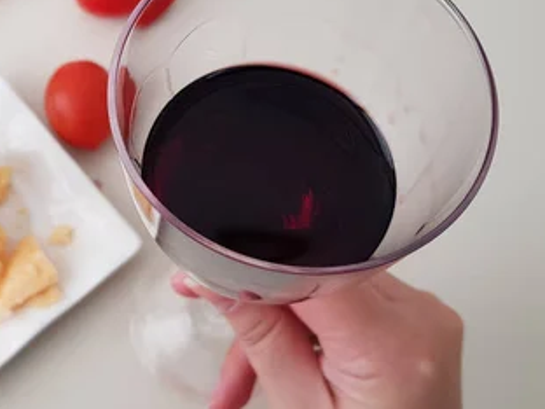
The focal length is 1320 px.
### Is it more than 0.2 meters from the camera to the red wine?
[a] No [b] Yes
[b] Yes

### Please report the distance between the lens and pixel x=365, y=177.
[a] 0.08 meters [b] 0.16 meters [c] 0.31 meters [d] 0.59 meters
[c] 0.31 meters

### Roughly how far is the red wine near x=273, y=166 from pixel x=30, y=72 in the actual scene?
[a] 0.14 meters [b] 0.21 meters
[a] 0.14 meters

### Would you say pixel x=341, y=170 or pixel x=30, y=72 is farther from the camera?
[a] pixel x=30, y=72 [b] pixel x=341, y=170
[a] pixel x=30, y=72

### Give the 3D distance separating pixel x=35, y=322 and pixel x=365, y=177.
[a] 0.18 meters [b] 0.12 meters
[b] 0.12 meters

